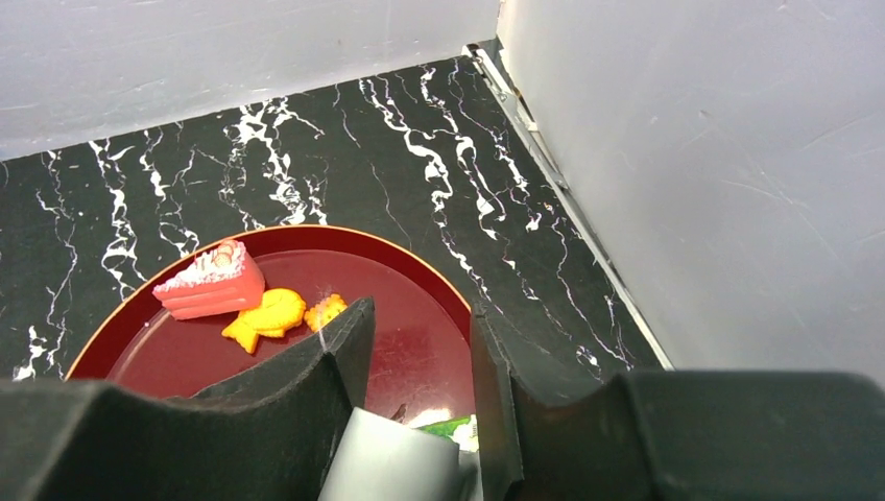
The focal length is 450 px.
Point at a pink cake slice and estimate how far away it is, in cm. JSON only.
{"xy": [216, 287], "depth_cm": 32.3}
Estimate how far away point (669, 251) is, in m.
0.368
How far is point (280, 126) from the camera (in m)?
0.448
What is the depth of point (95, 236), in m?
0.377
